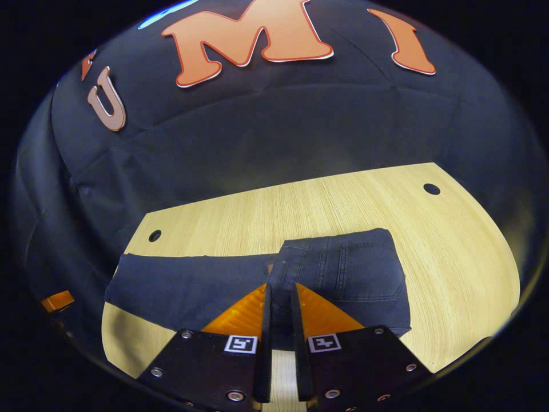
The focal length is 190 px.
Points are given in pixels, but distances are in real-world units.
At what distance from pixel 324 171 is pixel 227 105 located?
0.33 meters

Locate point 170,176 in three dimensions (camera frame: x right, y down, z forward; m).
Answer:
(-0.333, -0.109, 0.517)

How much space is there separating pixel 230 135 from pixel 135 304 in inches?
20.88

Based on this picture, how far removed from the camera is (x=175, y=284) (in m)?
0.33

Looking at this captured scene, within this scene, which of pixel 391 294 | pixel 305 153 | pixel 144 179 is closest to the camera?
pixel 391 294

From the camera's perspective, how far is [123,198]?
546 millimetres

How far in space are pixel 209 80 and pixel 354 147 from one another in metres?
0.41

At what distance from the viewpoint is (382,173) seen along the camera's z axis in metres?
0.52

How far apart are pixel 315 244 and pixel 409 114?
1.568 feet

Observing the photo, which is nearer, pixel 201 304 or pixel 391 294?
pixel 391 294

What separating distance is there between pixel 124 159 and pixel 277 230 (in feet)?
1.85

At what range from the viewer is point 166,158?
46.1 centimetres

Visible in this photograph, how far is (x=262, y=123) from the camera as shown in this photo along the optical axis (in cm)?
39.3

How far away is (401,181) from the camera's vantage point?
0.46 meters

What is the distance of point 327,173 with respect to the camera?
51.9 centimetres

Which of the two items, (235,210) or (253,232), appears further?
(235,210)

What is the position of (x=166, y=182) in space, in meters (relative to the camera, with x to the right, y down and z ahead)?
(-0.361, -0.090, 0.536)

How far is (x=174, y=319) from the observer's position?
0.825 ft

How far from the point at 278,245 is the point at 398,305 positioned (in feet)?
0.87

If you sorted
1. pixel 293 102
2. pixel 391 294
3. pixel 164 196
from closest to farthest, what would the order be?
pixel 391 294, pixel 293 102, pixel 164 196

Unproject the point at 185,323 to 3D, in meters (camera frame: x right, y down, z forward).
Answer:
(-0.165, 0.242, 0.242)

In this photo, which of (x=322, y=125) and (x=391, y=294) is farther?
(x=322, y=125)

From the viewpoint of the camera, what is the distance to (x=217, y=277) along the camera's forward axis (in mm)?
328
